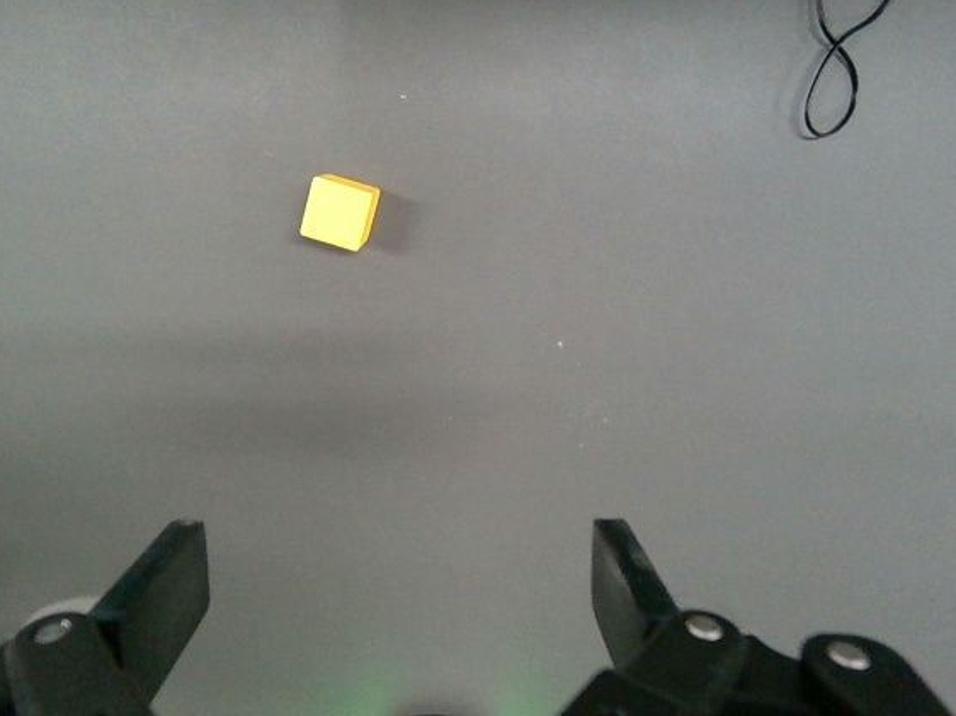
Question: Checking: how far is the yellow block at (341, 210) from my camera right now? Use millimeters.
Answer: Around 534mm

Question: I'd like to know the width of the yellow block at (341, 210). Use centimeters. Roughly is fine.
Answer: Around 6cm

